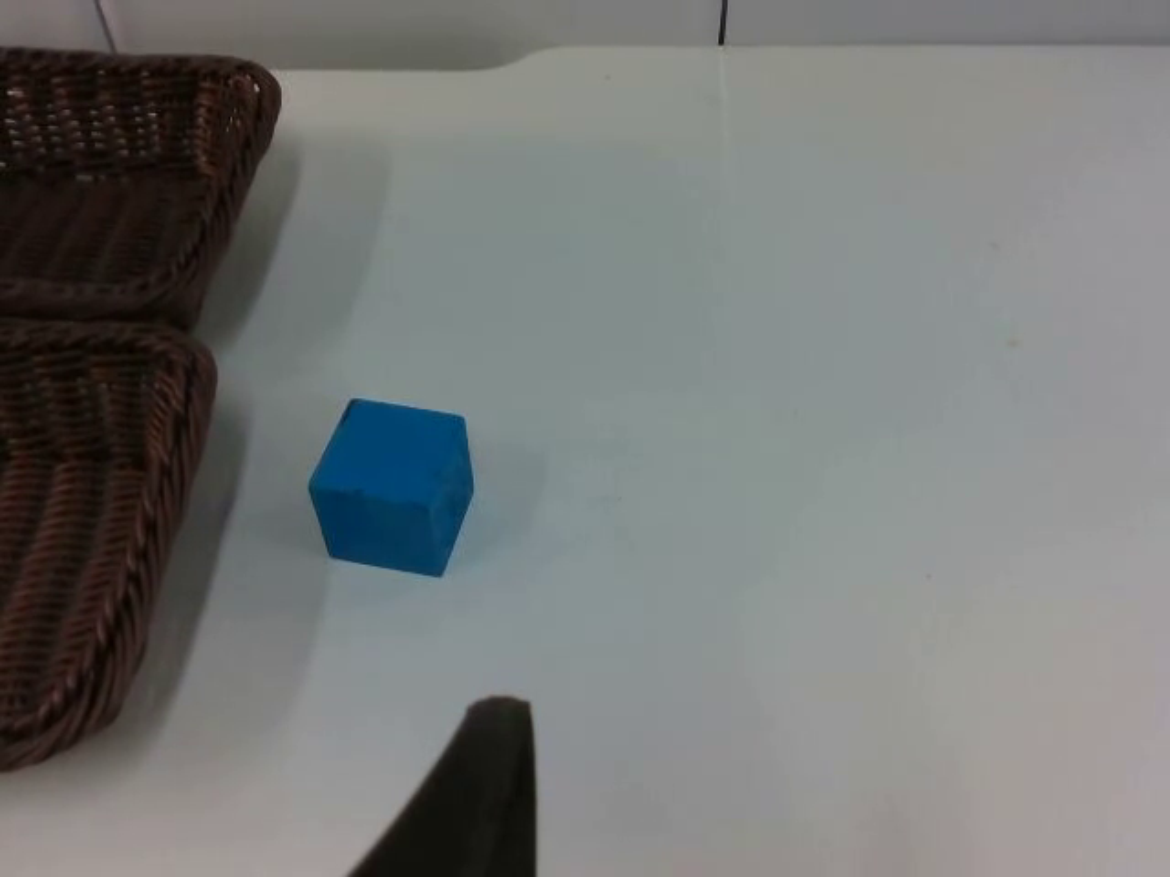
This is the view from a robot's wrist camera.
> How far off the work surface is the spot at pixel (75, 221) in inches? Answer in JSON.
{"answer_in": 0.7}
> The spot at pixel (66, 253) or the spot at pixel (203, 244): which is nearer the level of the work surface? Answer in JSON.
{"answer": "spot at pixel (66, 253)"}
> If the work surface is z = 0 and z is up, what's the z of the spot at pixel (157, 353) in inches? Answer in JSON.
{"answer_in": 2.6}
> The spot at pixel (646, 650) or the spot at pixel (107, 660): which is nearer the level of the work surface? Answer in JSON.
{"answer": "spot at pixel (646, 650)"}
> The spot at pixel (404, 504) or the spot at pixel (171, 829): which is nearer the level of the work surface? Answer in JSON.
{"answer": "spot at pixel (171, 829)"}
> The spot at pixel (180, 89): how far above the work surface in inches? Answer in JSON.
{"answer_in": 2.4}
